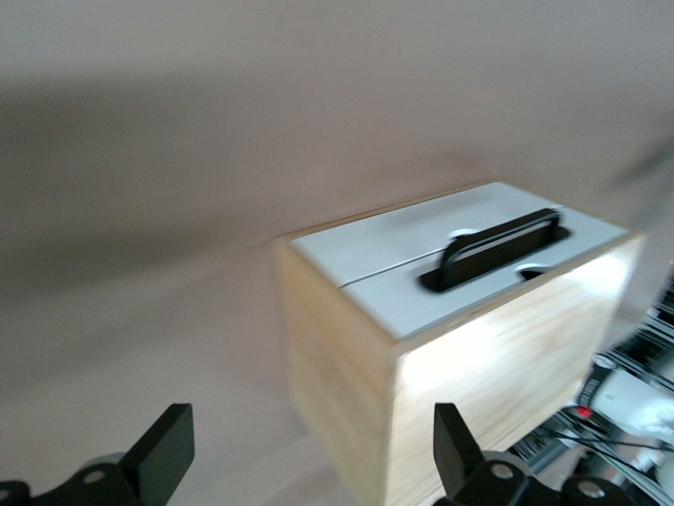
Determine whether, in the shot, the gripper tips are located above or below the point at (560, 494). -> above
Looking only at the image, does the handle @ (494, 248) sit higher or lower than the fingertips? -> higher
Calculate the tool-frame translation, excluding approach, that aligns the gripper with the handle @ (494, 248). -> 0.150 metres right, 0.052 metres up
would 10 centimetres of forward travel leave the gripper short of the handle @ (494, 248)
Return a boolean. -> true
